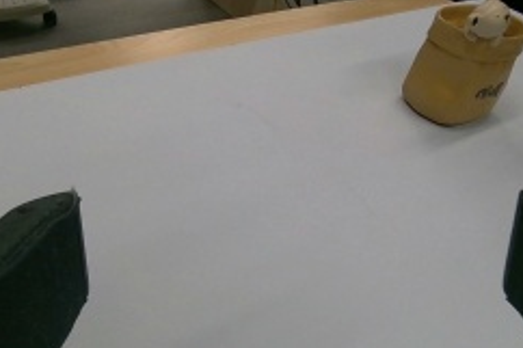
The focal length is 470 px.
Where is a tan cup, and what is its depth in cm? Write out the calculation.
Position in the image: (454, 83)
Opposite edges: (424, 44), (506, 83)
Apparent size = sqrt((506 - 424)^2 + (83 - 44)^2) = 91 px
True size: about 7.2 cm
Distance = focal length * true size / apparent size = 470 * 7.2 / 91 = 37.2 cm
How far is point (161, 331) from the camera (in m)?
0.232
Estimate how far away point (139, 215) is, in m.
0.289
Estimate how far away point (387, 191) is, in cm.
32.4
